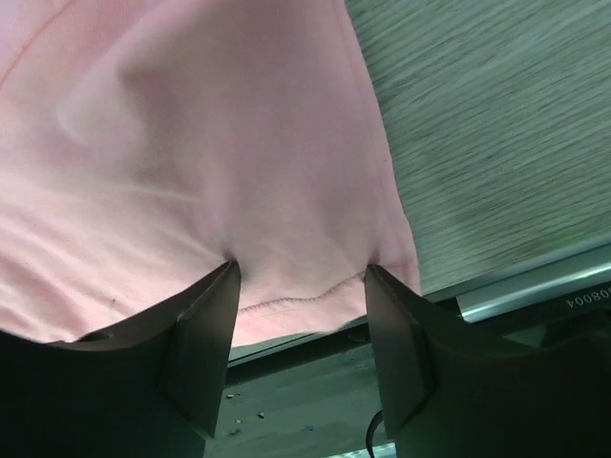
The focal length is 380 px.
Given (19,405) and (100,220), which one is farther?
(100,220)

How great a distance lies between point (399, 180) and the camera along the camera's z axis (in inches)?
4.77

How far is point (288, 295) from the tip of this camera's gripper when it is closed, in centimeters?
1.2

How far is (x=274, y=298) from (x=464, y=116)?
9.8 centimetres

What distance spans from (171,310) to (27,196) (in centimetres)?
7.8

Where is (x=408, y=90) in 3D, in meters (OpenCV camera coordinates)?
(0.028, -0.038, 0.103)

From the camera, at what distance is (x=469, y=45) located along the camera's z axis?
0.095m

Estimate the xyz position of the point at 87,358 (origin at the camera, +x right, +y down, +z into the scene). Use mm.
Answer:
(-29, 17, 48)

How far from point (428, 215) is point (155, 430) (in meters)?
0.102

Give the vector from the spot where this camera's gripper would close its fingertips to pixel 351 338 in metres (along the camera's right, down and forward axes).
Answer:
(0.024, 0.035, 0.031)

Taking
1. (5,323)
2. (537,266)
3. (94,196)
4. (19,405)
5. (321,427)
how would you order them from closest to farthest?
(19,405), (94,196), (537,266), (5,323), (321,427)

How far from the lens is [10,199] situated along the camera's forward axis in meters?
0.129

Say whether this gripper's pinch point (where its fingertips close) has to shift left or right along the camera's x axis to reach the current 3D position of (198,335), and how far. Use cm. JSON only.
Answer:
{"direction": "left", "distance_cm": 2.5}

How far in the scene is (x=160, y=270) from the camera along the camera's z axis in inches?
5.85

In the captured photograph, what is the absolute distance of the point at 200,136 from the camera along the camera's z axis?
0.113 m

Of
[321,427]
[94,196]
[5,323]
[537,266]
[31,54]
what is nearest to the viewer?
[31,54]

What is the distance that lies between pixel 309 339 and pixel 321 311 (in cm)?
3.1

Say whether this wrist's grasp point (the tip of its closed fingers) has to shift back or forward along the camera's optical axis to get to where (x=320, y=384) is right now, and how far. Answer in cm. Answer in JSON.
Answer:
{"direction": "forward", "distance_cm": 5.2}

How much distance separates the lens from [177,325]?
83 millimetres

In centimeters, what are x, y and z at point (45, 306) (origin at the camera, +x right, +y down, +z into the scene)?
(-11.8, 3.5, 16.6)

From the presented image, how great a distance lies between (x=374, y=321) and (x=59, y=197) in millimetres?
117

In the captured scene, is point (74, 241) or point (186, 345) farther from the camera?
point (74, 241)

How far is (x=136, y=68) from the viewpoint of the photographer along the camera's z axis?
9.9cm

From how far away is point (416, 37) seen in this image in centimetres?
9.5

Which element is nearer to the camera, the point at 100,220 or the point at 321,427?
the point at 100,220

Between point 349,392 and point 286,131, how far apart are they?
0.512 ft

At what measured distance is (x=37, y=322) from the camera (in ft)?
0.568
